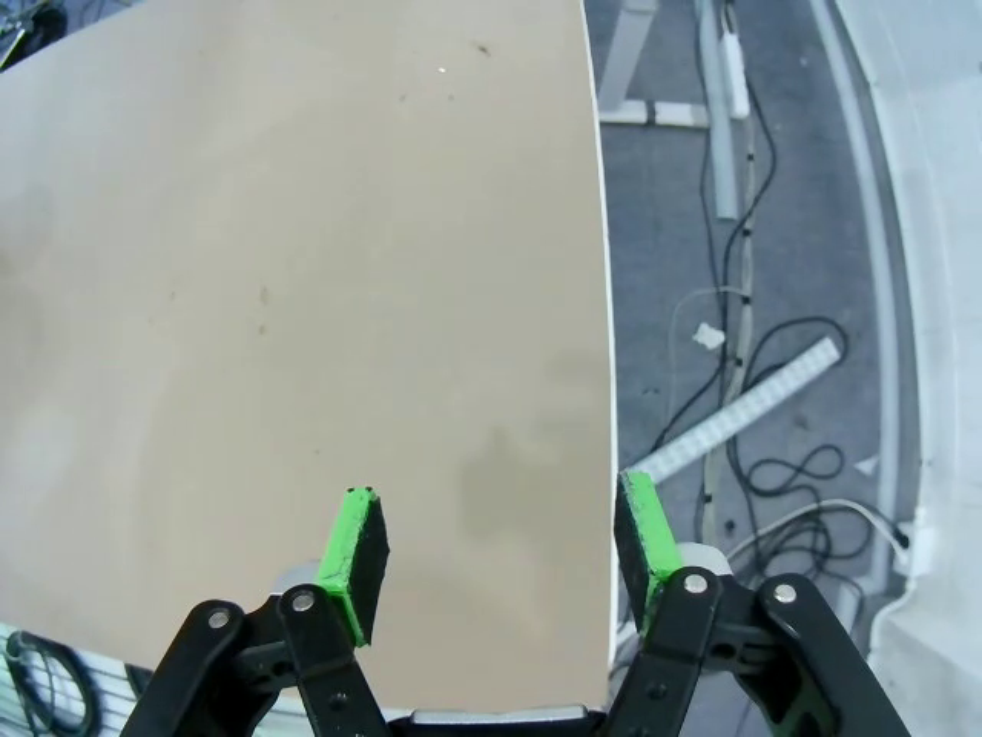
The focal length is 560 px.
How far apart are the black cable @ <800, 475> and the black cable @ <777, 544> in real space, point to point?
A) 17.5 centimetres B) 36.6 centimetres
A
